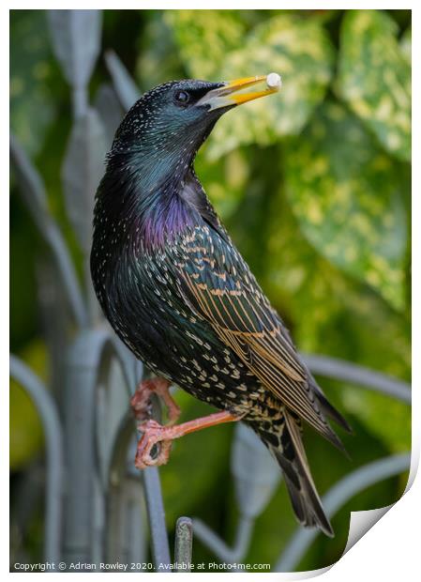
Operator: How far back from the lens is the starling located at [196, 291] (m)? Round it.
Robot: 0.57 m
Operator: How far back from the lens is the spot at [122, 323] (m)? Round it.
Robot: 0.57 m
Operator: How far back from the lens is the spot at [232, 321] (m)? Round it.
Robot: 0.58 m
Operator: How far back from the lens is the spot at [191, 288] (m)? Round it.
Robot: 0.57 m
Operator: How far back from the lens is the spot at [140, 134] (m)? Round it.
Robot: 0.56 m
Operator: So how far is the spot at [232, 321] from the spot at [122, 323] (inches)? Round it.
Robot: 2 in
